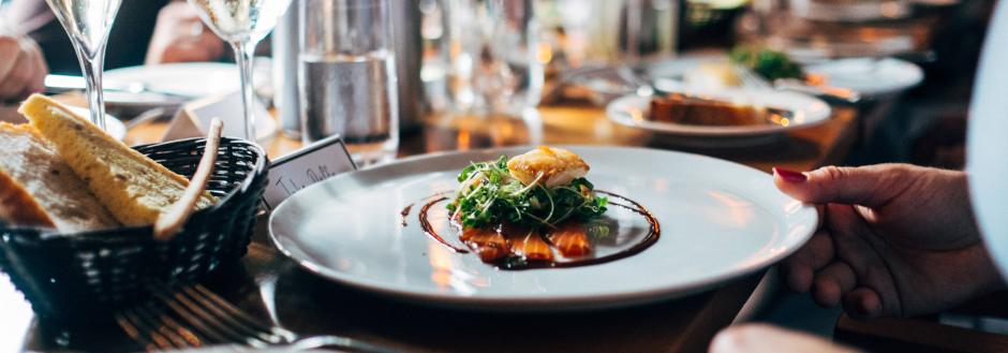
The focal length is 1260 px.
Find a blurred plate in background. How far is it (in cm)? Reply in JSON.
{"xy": [735, 96], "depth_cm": 146.4}
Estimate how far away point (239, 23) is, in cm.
103.1
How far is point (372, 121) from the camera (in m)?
1.20
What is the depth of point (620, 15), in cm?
199.0
